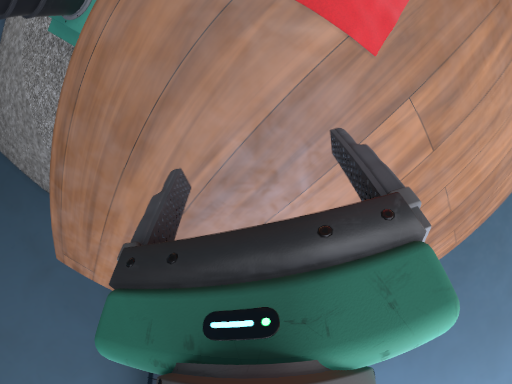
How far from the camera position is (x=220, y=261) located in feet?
0.199

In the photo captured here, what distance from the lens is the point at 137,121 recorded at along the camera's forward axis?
0.714ft

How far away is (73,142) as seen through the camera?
0.733 feet

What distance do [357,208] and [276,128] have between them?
0.615 feet

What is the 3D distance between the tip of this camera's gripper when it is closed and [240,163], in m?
0.111

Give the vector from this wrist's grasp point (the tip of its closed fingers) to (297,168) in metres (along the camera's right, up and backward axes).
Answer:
(0.053, 0.006, -0.115)

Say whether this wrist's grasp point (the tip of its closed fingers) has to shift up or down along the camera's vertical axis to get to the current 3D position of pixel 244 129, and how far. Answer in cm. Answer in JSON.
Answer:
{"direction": "up", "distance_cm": 4.7}

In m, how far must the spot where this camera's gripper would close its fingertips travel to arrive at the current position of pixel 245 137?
0.097

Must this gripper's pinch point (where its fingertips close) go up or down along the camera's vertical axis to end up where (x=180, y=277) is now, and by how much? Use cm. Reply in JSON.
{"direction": "down", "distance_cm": 5.0}

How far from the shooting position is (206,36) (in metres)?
0.166

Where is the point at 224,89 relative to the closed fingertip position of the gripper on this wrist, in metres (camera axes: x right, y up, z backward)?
(-0.033, 0.084, -0.052)

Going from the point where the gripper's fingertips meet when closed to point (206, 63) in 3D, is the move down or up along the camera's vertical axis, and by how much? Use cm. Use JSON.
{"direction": "up", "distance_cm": 10.7}

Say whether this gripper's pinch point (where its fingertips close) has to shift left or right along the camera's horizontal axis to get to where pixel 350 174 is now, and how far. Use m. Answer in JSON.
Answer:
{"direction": "right", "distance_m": 0.055}

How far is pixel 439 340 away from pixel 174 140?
4.495ft

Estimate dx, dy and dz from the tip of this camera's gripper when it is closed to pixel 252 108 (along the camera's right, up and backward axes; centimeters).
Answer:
(-0.4, 6.7, -6.6)

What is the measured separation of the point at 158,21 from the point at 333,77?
193 mm

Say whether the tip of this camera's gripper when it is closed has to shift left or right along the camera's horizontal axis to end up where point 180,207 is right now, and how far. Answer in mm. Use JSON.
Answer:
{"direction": "left", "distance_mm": 51}

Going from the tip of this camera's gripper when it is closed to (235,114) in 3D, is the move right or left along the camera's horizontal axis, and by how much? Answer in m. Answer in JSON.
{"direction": "left", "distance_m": 0.022}

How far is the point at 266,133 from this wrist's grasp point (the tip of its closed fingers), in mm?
96

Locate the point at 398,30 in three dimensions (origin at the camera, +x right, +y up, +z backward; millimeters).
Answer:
(160, 181, -150)
